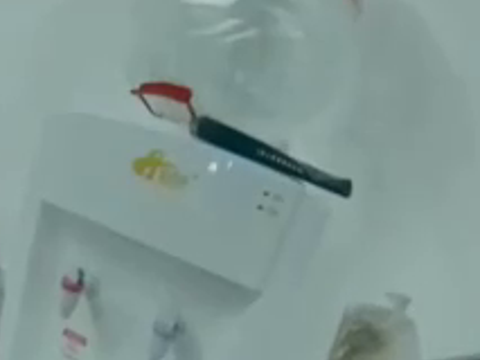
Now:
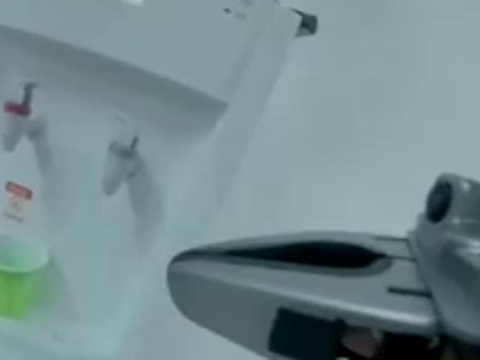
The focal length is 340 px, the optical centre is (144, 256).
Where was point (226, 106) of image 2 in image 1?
[260, 293]
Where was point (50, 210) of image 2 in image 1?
[103, 358]
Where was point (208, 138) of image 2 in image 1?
[243, 318]
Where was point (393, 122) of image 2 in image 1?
[435, 233]
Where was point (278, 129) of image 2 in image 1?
[319, 247]
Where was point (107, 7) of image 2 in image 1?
[149, 201]
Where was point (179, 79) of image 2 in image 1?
[216, 271]
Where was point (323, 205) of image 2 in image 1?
hidden
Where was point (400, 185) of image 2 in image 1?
[442, 295]
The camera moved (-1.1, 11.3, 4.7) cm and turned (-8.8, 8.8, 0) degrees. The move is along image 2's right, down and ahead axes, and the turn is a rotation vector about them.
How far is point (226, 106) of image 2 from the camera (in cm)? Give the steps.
Same point in image 1: (260, 293)
Lens distortion: too large to triangulate
Depth by eye: about 26.7 cm
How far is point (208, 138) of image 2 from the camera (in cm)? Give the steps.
Same point in image 1: (243, 318)
Lens distortion: too large to triangulate
Depth by eye: about 28.7 cm
